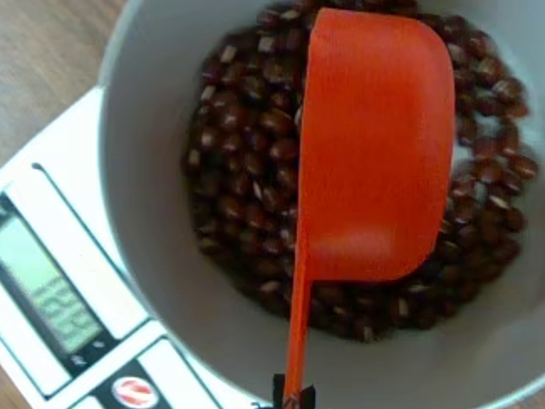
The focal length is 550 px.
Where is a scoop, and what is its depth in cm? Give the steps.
Location: (379, 96)
Opposite edges: (297, 215), (437, 224)
Apparent span = √((437 - 297)² + (224 - 215)²) = 140 px
Physical span ≈ 2.9 cm
Distance from the camera = focal length · physical span / apparent span = 550 · 2.9 / 140 = 11.4 cm
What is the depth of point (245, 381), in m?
0.115
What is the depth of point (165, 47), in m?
0.124
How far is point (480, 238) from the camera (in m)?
0.148
